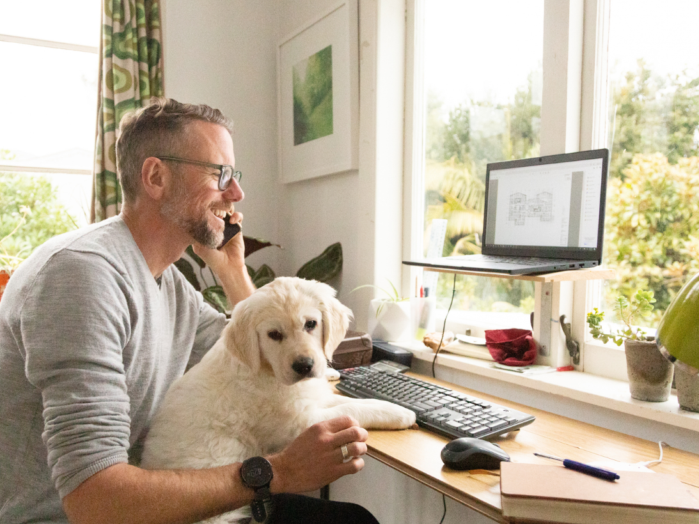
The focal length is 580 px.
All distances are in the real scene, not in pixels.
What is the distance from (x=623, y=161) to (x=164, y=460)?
4.90ft

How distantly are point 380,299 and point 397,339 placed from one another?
0.59 ft

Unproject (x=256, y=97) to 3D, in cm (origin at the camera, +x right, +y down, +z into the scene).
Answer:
(-52, -91, 321)

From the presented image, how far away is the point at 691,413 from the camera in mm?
1369

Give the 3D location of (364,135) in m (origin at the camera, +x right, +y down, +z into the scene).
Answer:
(0.06, -0.54, 2.52)

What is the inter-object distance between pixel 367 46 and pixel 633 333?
160 cm

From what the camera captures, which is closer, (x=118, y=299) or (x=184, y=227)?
(x=118, y=299)

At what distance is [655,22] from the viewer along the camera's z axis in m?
1.71

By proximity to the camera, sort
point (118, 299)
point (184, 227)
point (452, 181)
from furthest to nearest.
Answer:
1. point (452, 181)
2. point (184, 227)
3. point (118, 299)

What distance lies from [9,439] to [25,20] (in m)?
2.45

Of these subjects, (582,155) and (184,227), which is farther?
(582,155)

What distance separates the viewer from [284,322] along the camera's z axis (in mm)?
1379

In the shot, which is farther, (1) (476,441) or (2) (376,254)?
(2) (376,254)

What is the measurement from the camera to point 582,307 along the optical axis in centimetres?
184

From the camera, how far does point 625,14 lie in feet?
5.82

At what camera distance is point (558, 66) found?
6.01 ft

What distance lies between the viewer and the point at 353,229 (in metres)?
2.66

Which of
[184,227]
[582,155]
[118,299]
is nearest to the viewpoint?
[118,299]

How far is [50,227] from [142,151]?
1.74m

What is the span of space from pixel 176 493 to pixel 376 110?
1816mm

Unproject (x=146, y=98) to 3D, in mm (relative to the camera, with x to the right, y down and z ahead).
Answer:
(-980, -788, 2747)

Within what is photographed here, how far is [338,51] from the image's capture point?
2.63 metres

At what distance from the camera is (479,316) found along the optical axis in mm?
2257
